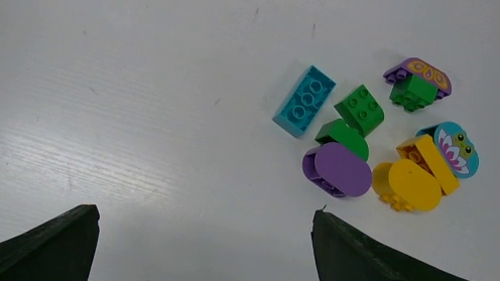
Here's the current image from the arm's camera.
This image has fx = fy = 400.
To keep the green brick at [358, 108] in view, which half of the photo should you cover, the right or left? left
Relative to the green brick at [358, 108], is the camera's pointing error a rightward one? no
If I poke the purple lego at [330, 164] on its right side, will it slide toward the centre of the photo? yes
